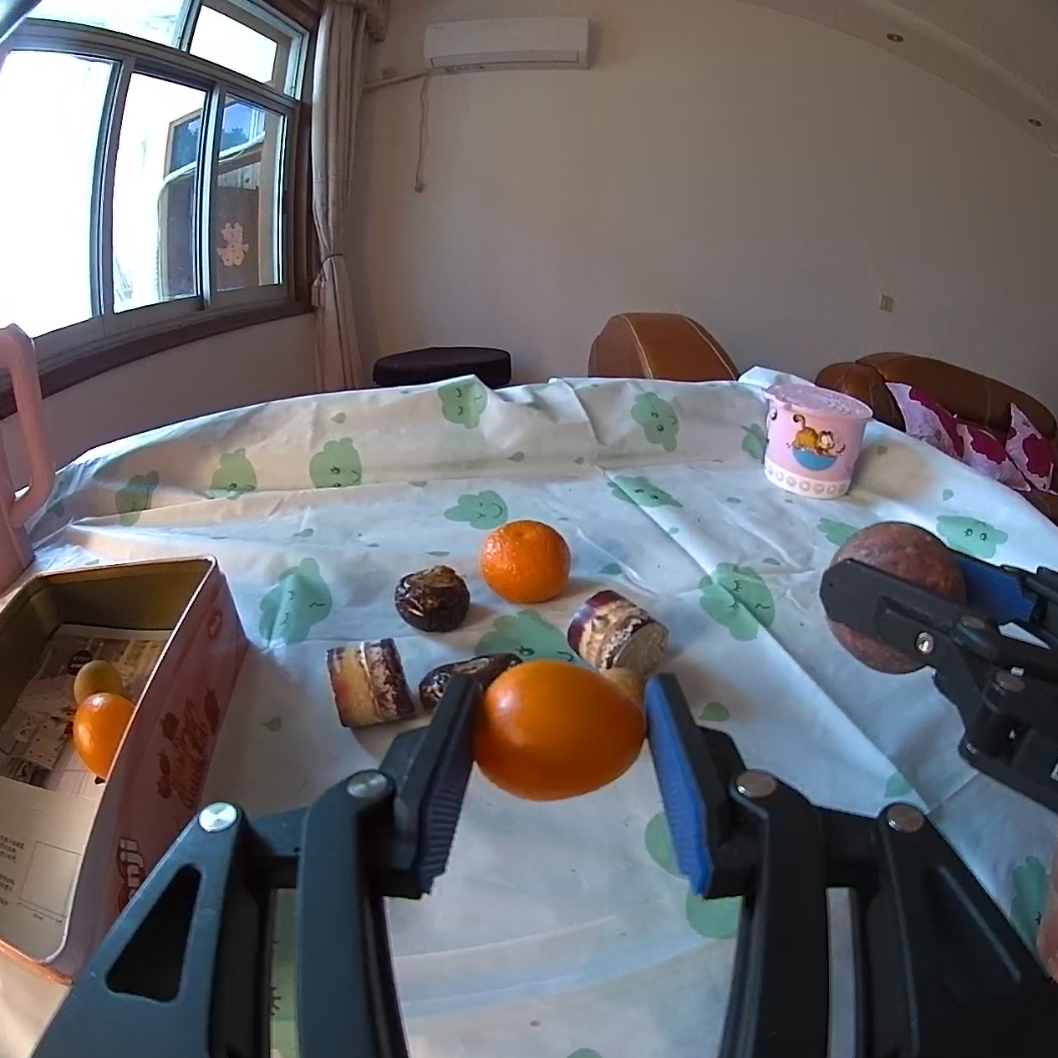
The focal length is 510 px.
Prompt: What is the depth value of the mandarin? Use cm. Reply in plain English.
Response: It's about 25.0 cm away.

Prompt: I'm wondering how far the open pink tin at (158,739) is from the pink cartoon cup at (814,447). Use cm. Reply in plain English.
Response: It's about 46.5 cm.

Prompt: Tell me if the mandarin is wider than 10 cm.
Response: No.

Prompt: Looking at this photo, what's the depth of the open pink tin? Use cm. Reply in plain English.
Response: I'd estimate 12.4 cm.

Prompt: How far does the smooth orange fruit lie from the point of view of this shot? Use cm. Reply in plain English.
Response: 9.9 cm, roughly.

